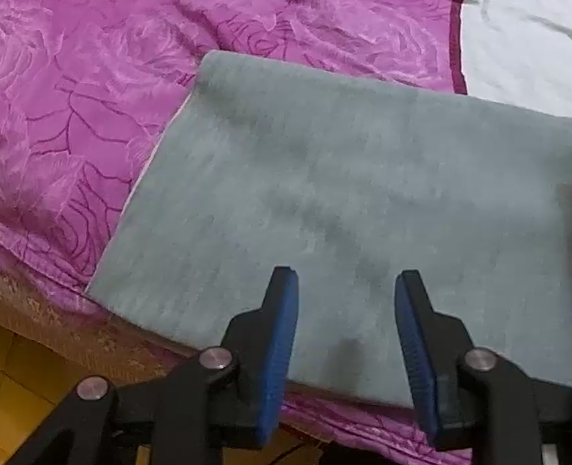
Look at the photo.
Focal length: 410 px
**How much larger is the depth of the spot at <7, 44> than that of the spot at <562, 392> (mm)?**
130 mm.

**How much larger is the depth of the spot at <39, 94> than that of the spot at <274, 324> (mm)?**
89 mm.

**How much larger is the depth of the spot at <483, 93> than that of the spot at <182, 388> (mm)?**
146 mm.

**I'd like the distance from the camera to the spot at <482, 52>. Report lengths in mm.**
243 mm.

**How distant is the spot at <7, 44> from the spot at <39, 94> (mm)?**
61 mm.

